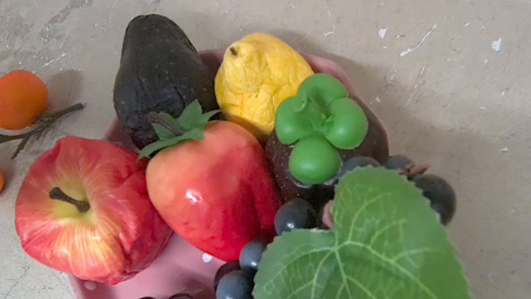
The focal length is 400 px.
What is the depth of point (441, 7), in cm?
26.5
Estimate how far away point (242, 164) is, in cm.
19.2
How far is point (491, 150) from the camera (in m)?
0.23
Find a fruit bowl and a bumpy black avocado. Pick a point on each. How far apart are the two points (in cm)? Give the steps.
Fruit bowl: at (182, 272), depth: about 23.2 cm
Bumpy black avocado: at (162, 75), depth: about 21.2 cm
Difference in the image plane: about 10.2 cm
Depth difference = 23.2 - 21.2 = 2.0 cm
Straight-line distance = sqrt(difference in the image plane^2 + depth difference^2) = sqrt(10.2^2 + 2.0^2) = 10.4 cm
